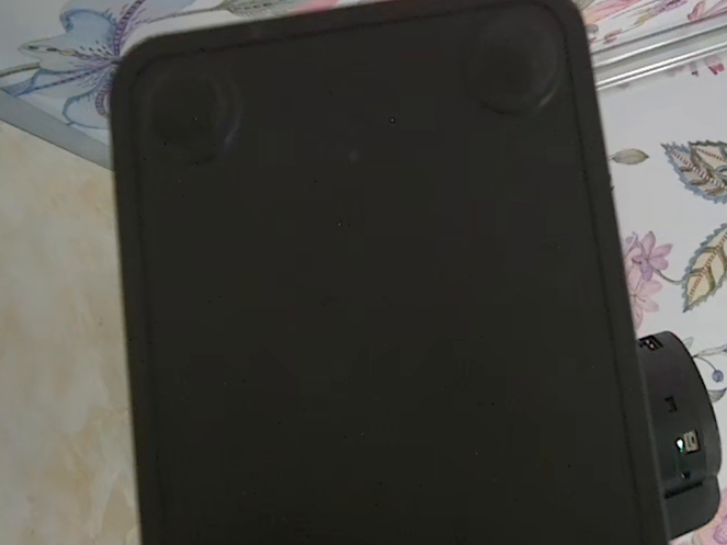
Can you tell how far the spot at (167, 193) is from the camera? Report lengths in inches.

4.1

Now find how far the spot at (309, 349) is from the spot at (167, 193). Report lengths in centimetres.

2.7

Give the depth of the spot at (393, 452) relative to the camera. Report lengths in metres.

0.096

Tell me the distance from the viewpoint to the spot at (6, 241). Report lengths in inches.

16.3

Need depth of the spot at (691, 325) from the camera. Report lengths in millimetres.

745

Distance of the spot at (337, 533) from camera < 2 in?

no

